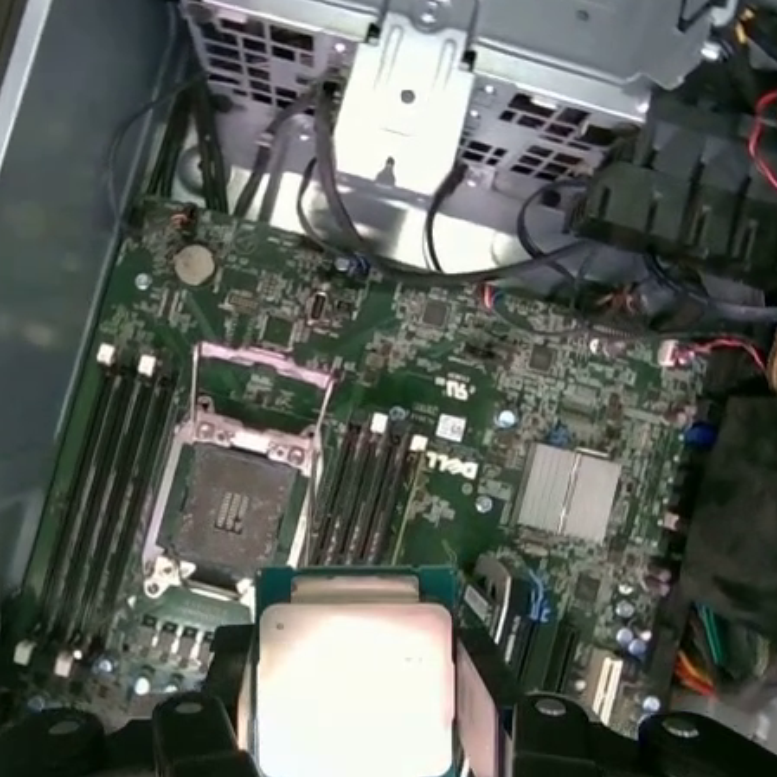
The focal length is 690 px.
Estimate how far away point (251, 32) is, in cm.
28.8
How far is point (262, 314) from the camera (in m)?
0.347
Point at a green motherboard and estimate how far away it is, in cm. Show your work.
Location: (481, 436)
Edges: (62, 448), (659, 525)
Apparent size = √((659 − 62)² + (525 − 448)²) = 602 px
Physical size ≈ 30.4 cm
Depth = focal length × physical size / apparent size = 690 × 30.4 / 602 = 34.8 cm
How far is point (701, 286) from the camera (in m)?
0.335
